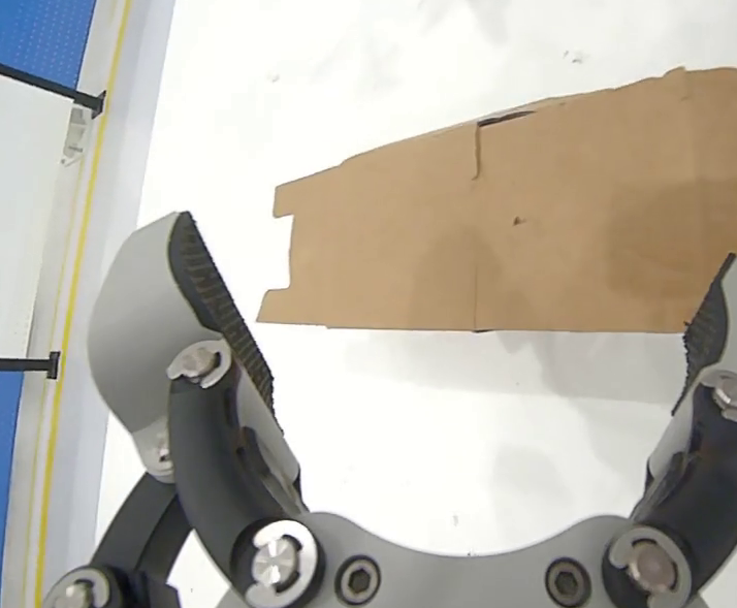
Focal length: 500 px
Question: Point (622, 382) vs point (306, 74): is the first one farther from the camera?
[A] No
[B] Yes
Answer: [A]

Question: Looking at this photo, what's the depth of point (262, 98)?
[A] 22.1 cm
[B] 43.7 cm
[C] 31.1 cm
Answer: [B]

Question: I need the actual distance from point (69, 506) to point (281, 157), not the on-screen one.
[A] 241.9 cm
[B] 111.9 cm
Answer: [A]

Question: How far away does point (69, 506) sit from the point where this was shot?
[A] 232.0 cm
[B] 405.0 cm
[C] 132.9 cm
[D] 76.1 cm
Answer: [A]

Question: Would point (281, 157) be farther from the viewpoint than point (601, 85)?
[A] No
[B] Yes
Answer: [B]

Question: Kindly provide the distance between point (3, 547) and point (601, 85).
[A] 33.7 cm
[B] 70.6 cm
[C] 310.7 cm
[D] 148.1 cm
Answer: [C]

